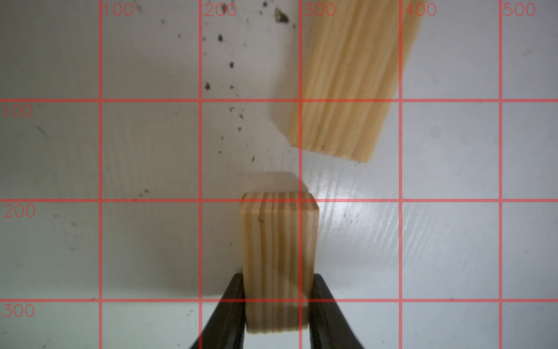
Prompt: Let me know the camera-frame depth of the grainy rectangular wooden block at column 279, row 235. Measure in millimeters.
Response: 73 mm

